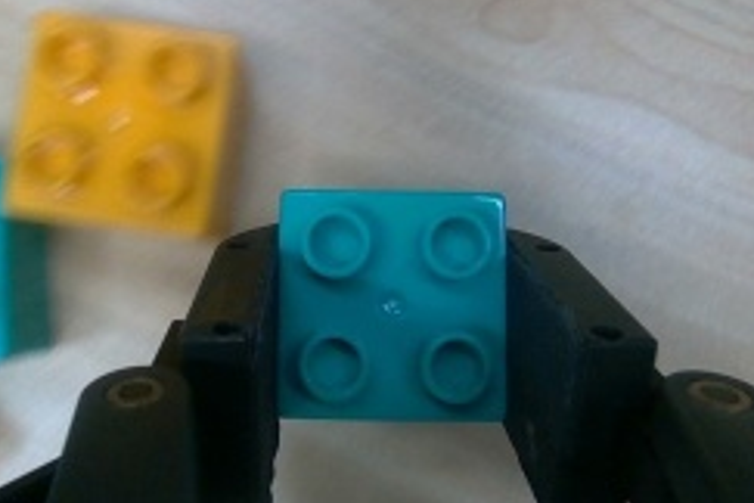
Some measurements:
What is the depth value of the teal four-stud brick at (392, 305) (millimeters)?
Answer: 90 mm from the camera.
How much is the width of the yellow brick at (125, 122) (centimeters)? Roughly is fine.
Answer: About 3 cm, judging by the image.
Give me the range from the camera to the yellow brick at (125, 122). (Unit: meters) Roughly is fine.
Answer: 0.10 m, roughly.
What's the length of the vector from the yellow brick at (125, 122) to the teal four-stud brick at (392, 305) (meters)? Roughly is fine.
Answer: Somewhere around 0.05 m.
